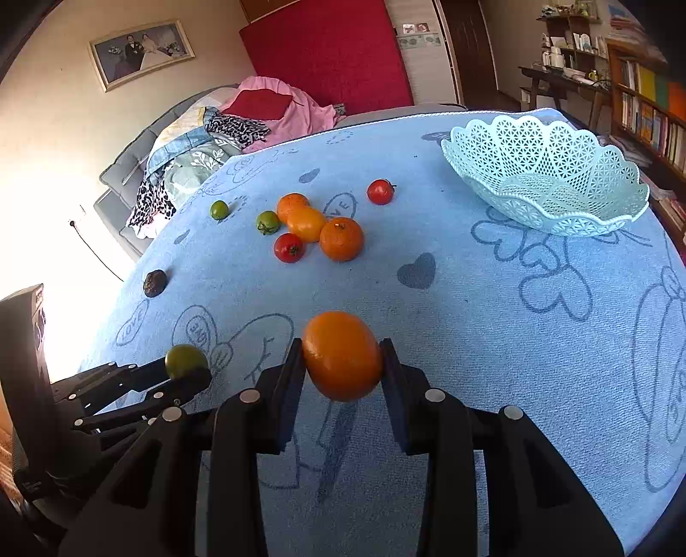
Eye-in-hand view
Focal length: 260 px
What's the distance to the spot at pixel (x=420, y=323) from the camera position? 17.3 cm, roughly.
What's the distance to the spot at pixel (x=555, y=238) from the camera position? 16.7 cm, roughly.
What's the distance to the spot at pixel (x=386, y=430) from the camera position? 13.5 cm, roughly.
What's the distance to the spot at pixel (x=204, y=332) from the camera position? 23.1 cm, roughly.
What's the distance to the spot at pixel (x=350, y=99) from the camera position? 251.5 cm, roughly.
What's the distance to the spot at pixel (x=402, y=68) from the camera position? 212.6 cm, roughly.
